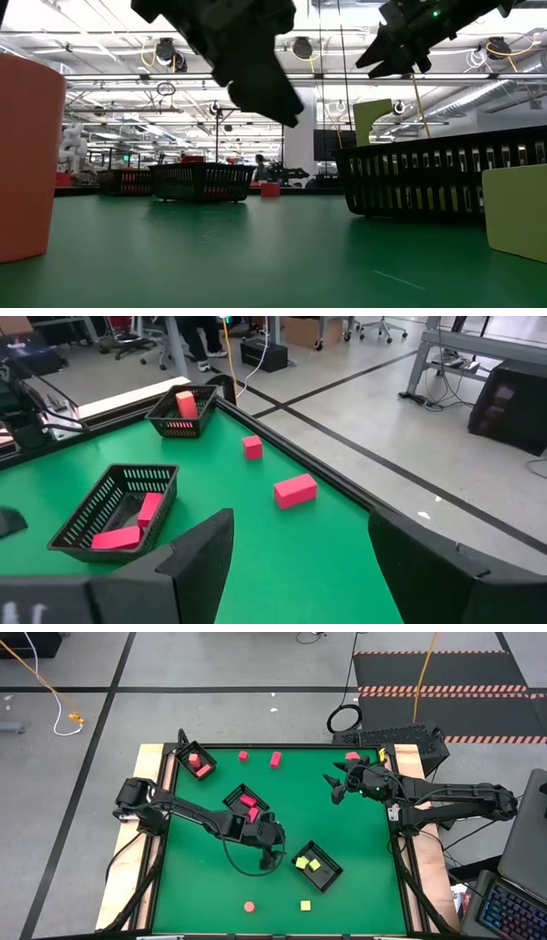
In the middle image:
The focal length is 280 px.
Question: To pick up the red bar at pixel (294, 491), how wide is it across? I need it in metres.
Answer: about 0.042m

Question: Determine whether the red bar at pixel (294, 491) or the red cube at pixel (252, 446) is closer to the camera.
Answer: the red bar

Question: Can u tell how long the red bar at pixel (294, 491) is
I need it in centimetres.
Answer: about 6.8cm

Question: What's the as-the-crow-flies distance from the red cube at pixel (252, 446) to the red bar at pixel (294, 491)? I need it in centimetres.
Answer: about 13.6cm

